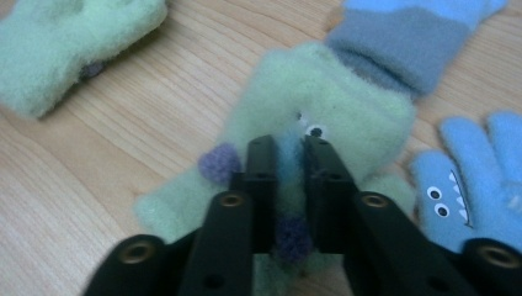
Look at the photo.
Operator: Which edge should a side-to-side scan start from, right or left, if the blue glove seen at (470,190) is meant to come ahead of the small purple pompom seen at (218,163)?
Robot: right
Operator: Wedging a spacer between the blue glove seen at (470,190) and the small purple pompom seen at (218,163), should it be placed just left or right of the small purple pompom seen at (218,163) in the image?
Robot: right
